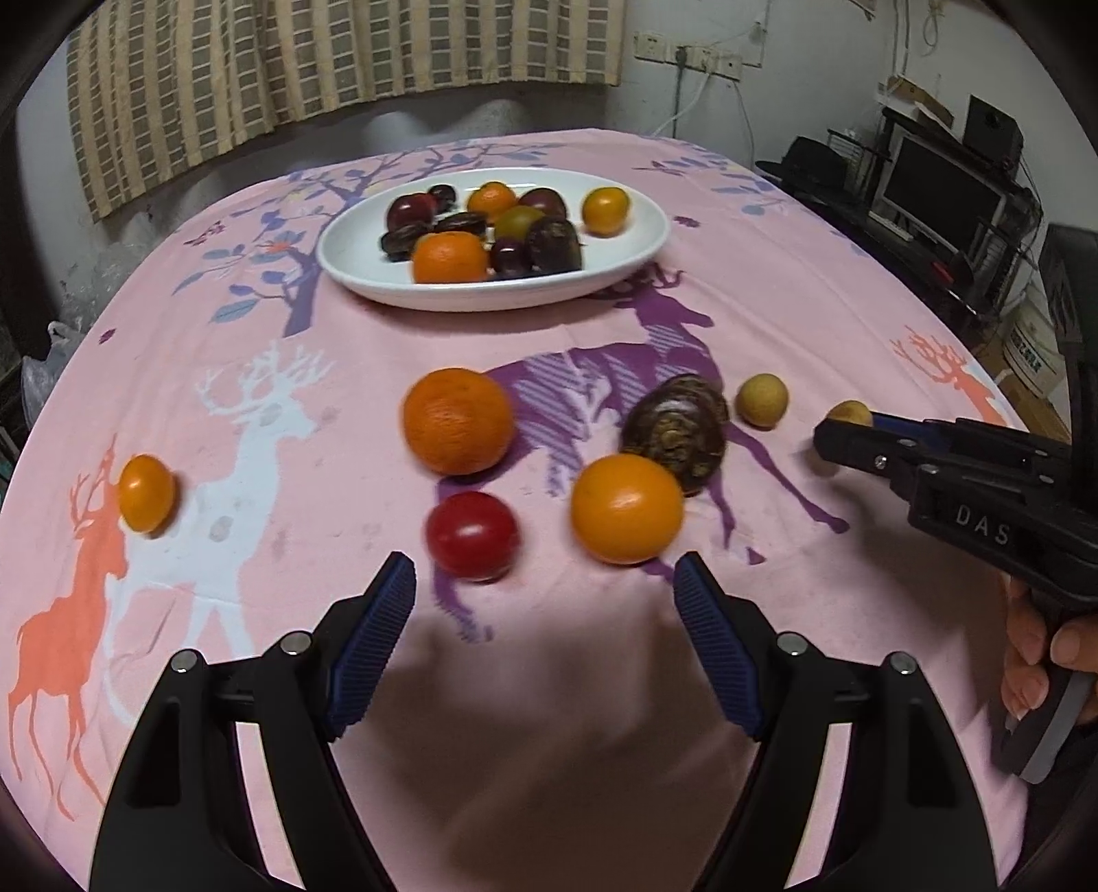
required jaw opening for the red cherry near [471, 531]:
0.031 m.
the pink deer-print cloth near [543, 735] range from camera:
0.109 m.
